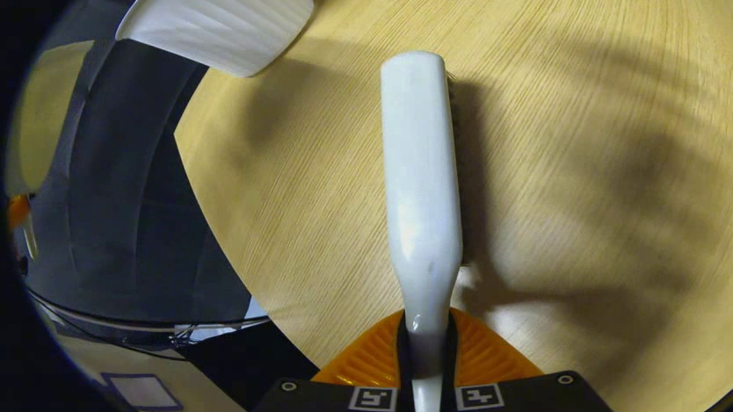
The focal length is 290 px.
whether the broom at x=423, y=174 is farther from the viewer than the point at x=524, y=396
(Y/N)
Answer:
Y
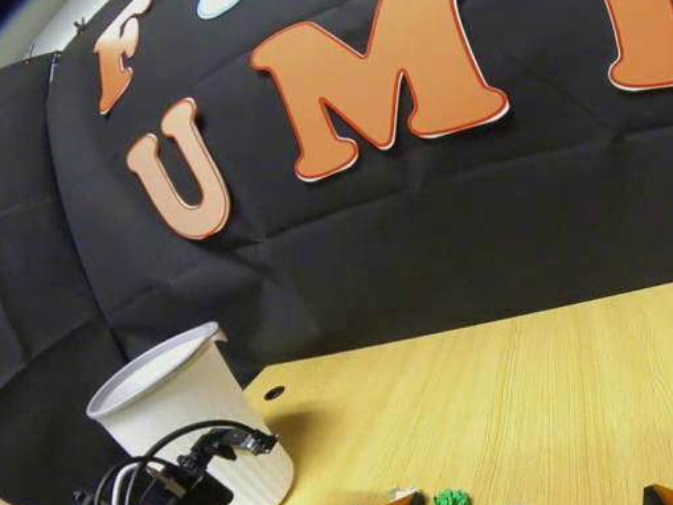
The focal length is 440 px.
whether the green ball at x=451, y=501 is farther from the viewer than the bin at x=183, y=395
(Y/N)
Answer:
N
